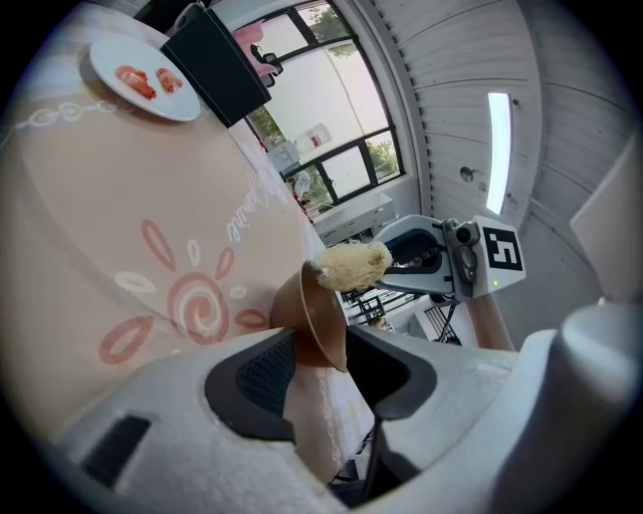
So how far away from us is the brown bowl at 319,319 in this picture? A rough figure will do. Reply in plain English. Estimated at 18 cm.
